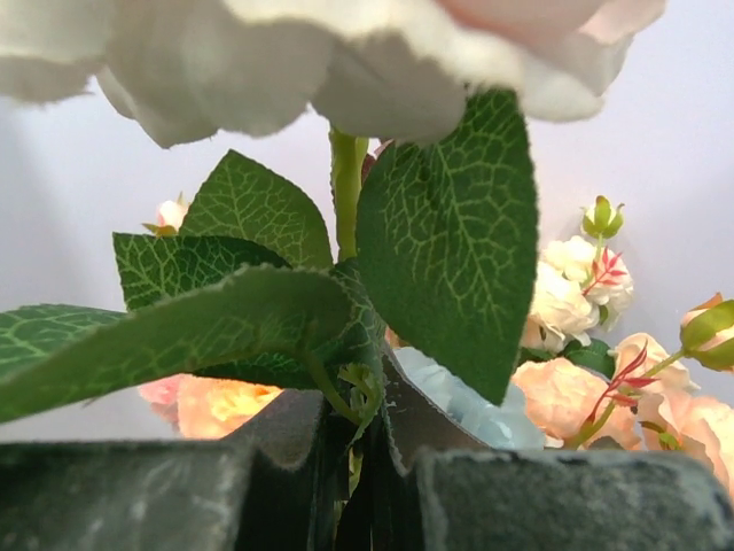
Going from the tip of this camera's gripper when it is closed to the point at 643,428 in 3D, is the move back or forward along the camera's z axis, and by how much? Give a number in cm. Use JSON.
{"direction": "forward", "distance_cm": 7.2}

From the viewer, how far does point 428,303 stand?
79 mm

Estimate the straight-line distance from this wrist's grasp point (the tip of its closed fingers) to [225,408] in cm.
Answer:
8.8

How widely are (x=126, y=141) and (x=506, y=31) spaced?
51.4 cm

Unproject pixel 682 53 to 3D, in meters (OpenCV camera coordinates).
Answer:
(0.224, -0.157, 0.347)

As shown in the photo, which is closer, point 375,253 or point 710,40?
point 375,253

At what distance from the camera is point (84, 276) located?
54.9 cm

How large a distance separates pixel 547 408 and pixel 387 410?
16.7 cm

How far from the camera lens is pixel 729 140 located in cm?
35.1

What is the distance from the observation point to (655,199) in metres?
0.372

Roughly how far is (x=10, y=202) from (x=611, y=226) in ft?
1.988

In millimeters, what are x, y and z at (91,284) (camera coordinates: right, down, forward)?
(-305, 10, 549)

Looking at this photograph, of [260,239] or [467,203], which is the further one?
[260,239]

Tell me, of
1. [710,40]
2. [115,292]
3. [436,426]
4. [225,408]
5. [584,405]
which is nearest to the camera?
[436,426]

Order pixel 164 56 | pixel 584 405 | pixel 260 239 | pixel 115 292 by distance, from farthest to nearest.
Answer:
pixel 115 292
pixel 584 405
pixel 260 239
pixel 164 56

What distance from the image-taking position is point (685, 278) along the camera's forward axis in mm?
379

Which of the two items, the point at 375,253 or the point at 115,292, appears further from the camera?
the point at 115,292

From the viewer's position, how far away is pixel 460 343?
7.4 centimetres

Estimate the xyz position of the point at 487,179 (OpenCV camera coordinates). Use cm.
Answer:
(1.6, -1.3, 6.7)

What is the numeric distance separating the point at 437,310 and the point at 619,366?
0.280m

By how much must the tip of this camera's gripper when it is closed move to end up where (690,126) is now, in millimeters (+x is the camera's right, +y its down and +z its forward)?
(238, -130, 206)

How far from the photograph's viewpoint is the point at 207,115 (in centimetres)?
6.5

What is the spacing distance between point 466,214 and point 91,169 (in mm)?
543

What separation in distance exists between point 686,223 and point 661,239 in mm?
20

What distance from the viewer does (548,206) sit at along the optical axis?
15.44 inches

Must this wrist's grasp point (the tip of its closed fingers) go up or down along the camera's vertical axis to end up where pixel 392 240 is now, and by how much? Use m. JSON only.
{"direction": "up", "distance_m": 0.027}

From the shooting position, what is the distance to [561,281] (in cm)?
32.6
